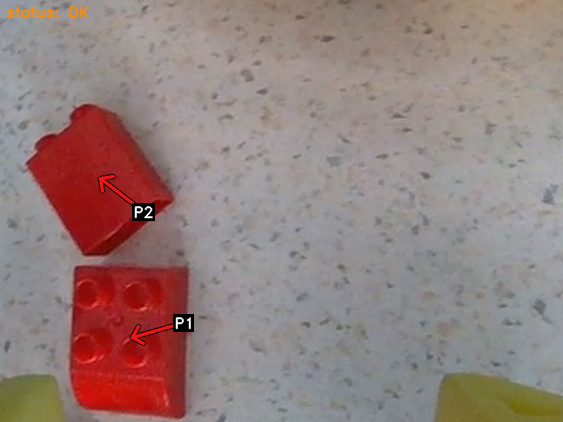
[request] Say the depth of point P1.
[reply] 19.8 cm
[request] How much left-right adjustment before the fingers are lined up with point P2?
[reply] 4.5 cm to the left
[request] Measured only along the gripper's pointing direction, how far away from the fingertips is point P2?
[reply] 12.2 cm
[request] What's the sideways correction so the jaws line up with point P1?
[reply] 3.2 cm to the left
